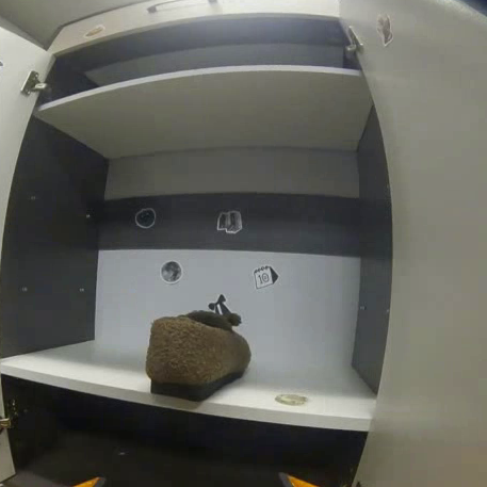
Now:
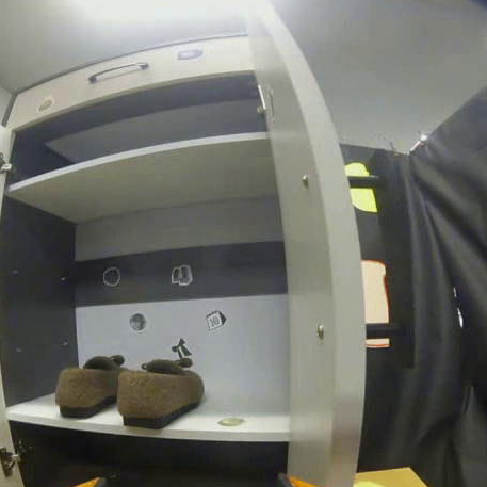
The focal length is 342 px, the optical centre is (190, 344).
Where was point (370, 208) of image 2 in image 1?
hidden
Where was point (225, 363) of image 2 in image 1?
[275, 329]
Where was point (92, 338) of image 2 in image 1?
[114, 286]
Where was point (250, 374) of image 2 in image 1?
[306, 344]
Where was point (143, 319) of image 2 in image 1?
[178, 268]
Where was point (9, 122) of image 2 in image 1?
[50, 46]
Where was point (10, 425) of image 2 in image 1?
[2, 381]
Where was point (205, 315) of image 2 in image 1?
[253, 270]
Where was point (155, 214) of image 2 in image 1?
[204, 155]
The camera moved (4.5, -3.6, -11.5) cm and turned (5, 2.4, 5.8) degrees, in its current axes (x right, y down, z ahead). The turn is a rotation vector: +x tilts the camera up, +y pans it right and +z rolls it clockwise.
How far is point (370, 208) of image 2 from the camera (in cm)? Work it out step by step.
In image 1: hidden, so can't triangulate
Depth by eye ≈ 109.9 cm
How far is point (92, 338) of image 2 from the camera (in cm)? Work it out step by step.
In image 1: (114, 286)
Lens distortion: too large to triangulate
Depth by eye ≈ 80.4 cm
